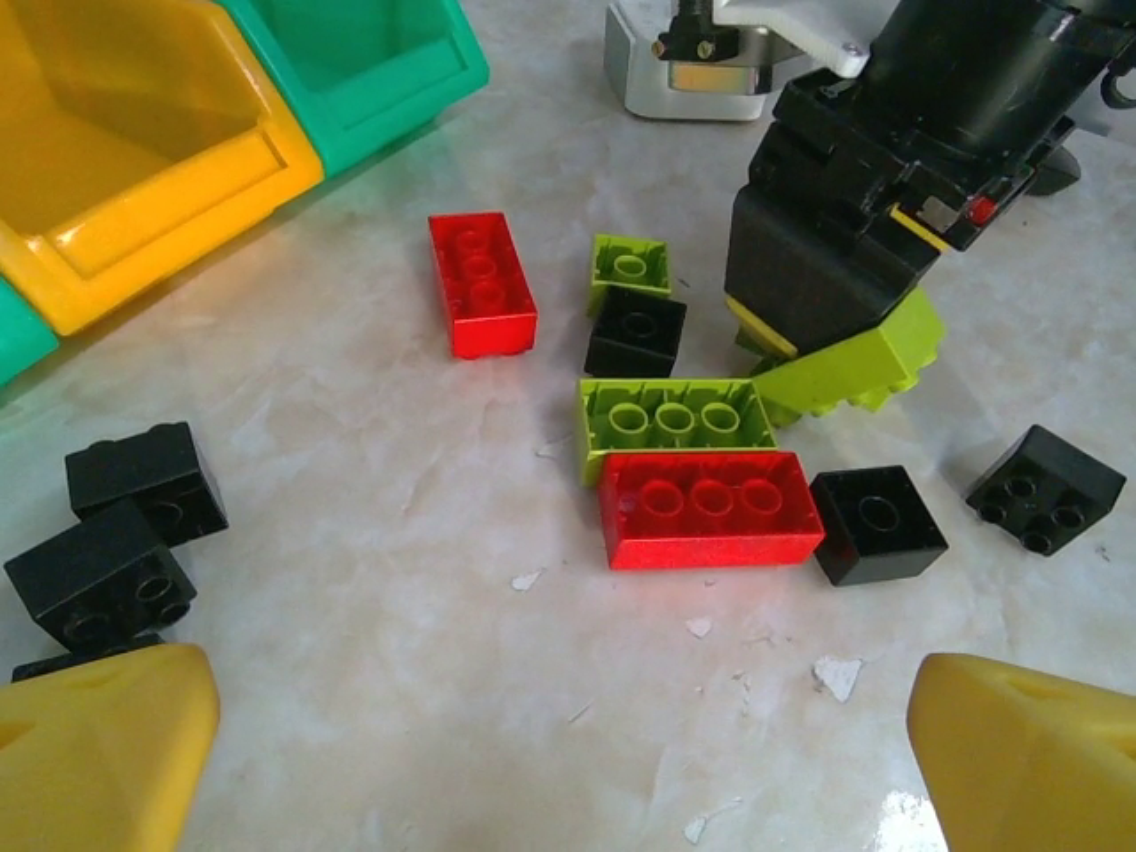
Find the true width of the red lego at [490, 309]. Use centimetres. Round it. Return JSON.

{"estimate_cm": 3}

